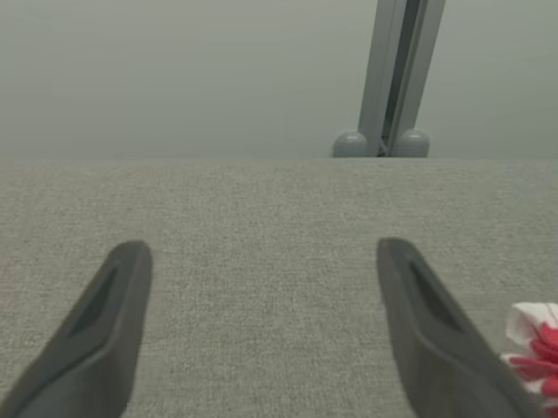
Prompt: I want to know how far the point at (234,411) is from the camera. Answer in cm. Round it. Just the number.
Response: 20

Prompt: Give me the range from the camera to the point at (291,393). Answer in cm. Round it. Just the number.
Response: 21

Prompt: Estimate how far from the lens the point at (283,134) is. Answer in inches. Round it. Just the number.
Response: 26

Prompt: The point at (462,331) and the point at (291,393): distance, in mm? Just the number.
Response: 138

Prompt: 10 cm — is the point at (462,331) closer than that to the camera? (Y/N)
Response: Y

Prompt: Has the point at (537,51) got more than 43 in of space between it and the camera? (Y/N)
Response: N

